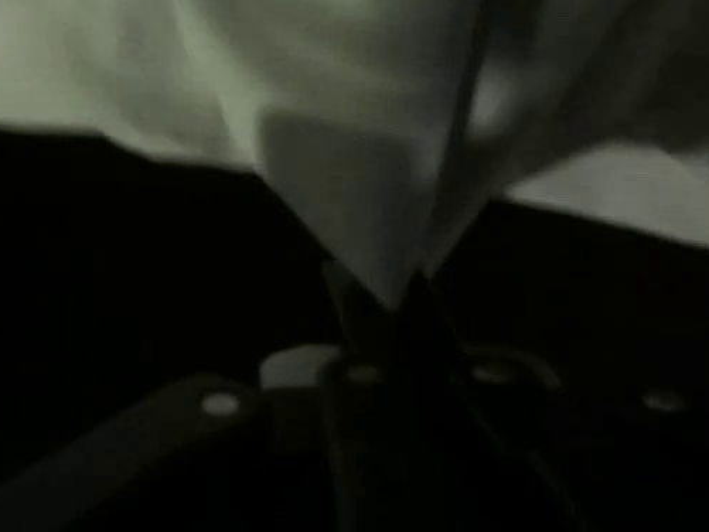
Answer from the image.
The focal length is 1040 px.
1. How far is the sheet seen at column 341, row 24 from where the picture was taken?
15.6 cm.
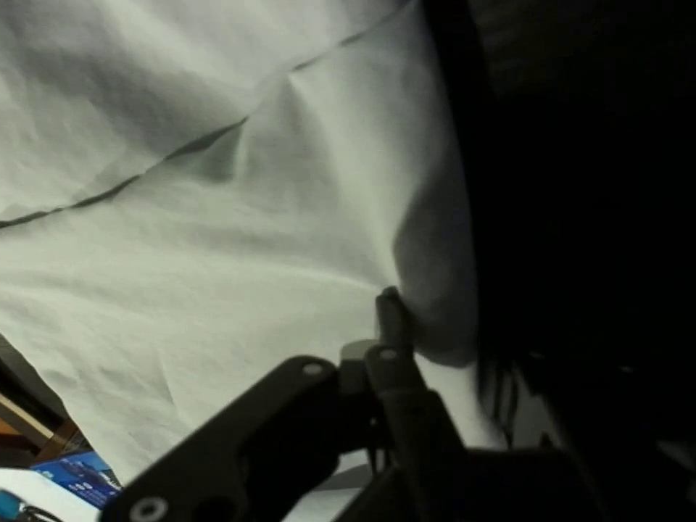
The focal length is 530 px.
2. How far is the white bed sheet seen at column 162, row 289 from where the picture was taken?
20.2 cm.
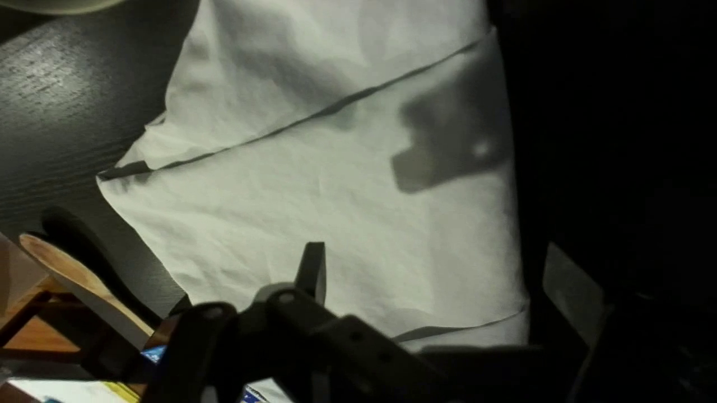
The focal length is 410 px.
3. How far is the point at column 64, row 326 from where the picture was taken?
231.8 cm.
